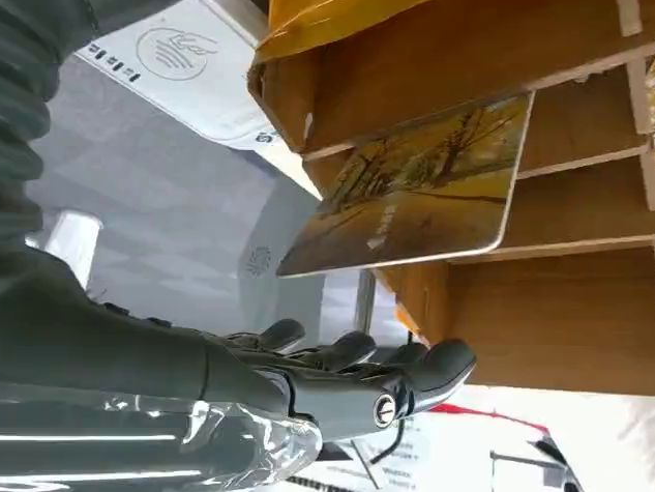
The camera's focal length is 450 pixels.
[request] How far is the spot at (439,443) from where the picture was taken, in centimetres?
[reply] 502.6 centimetres
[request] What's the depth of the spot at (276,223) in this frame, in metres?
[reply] 1.352 metres
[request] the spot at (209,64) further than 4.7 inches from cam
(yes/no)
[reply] yes
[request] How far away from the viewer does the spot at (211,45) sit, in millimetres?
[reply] 189 millimetres
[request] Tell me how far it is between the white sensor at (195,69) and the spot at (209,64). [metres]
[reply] 0.008 metres
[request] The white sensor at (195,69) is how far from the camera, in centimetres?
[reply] 20.2 centimetres
